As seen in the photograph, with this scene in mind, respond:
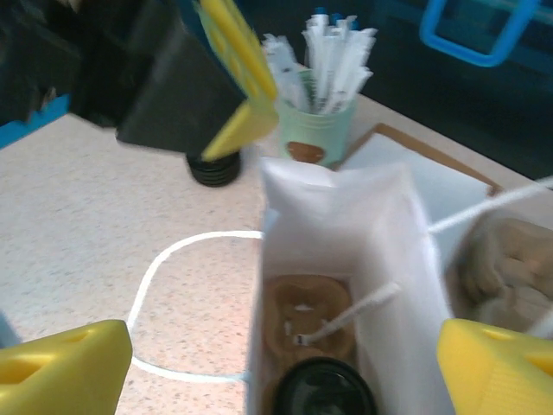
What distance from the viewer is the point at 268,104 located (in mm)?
159

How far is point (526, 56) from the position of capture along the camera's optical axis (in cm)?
47.7

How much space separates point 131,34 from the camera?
11.3 centimetres

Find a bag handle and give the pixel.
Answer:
(165, 253)

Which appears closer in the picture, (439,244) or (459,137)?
(439,244)

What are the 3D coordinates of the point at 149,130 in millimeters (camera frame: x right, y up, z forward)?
(-52, 33, 137)

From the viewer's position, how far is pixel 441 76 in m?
0.573

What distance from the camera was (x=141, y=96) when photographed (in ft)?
0.420

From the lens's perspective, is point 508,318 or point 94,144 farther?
point 94,144

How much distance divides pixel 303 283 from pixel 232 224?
159 millimetres

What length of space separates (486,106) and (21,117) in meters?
0.633

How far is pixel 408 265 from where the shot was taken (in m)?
0.242

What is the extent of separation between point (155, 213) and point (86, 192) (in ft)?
0.430

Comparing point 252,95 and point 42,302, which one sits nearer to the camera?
point 252,95

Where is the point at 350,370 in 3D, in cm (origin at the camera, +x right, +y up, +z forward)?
(6.4, -14.1, 29.7)

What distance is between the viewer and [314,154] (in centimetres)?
49.0

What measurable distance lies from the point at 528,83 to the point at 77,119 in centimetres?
78.3

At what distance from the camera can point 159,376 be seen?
403 millimetres
